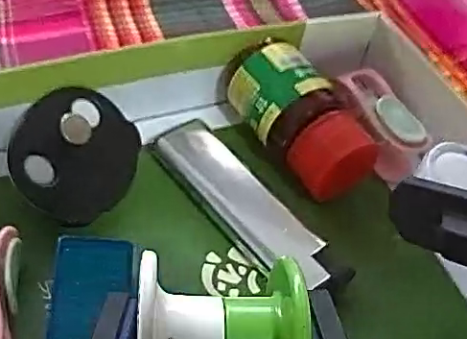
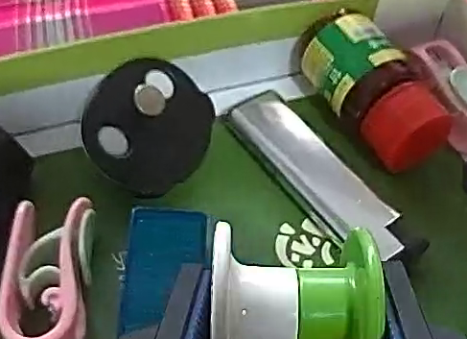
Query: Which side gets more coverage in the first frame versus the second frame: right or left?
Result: right
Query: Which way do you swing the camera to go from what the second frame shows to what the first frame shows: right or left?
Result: right
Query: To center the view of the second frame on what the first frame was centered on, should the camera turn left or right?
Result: right
